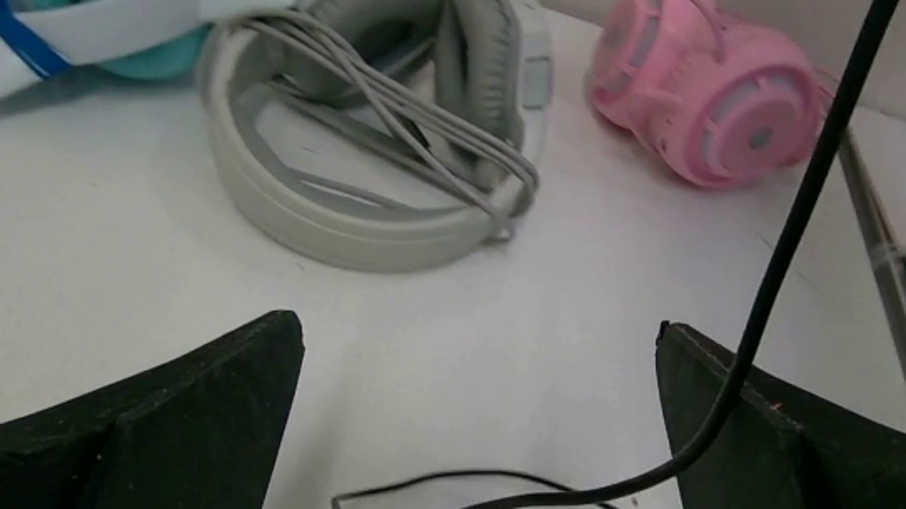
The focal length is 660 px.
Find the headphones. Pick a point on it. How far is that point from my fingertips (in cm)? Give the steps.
Where the fingertips would meet: at (475, 336), depth ~ 14.9 cm
Headphones: at (714, 90), depth ~ 37.8 cm
Forward = object depth - fingertip depth = 37.8 - 14.9 = 22.9 cm
Right of the fingertips ~ 12.9 cm
Down from the fingertips ~ -11.6 cm
Total distance = sqrt(forward**2 + right**2 + down**2) = sqrt(22.9**2 + 12.9**2 + (-11.6)**2) = 28.7 cm
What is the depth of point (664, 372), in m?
0.143
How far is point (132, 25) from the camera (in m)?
0.327
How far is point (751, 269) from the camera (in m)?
0.409
